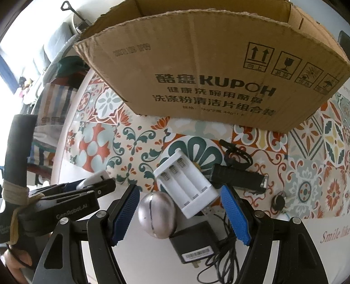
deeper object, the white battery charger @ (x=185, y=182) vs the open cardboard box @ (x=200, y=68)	white battery charger
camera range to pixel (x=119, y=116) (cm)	23
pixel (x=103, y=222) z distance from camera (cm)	7
